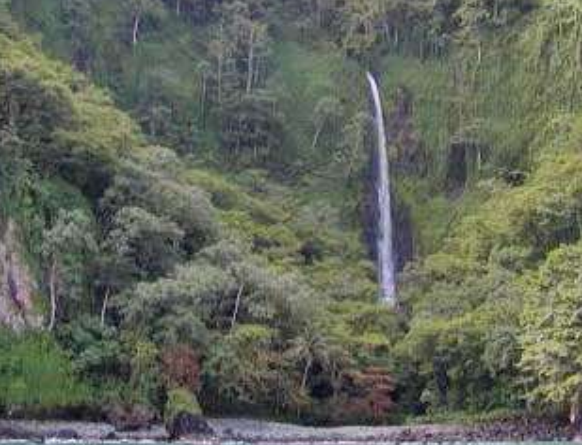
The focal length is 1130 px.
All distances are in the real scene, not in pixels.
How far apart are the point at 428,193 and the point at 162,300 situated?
30.8 m

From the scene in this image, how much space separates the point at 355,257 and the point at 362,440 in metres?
21.8

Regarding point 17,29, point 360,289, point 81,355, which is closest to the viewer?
point 81,355

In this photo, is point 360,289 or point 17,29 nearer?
point 360,289

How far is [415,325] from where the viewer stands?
188ft

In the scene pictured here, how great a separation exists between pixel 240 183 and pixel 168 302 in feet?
83.7

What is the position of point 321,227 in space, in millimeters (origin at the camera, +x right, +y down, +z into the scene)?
(1909, 287, 71145)

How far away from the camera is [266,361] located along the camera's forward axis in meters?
51.6

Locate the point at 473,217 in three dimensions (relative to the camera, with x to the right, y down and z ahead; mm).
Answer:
(11050, -278, 67847)

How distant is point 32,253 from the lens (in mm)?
53451

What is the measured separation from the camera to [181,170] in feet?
216

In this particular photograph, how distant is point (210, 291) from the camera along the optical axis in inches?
2058

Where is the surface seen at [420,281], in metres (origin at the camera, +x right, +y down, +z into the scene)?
(7.34, 3.34, 63.69)

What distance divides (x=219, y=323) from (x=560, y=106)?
32.5 metres

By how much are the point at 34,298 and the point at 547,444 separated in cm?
2374

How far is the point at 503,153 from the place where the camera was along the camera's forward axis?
7605cm

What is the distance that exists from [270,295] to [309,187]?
25877mm

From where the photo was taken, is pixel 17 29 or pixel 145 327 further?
pixel 17 29

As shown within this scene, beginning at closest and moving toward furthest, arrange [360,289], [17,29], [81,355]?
[81,355] → [360,289] → [17,29]

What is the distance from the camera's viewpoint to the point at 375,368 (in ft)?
180

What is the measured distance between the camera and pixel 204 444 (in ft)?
152

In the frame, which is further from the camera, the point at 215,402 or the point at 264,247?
the point at 264,247

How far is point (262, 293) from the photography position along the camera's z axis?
53.4 m
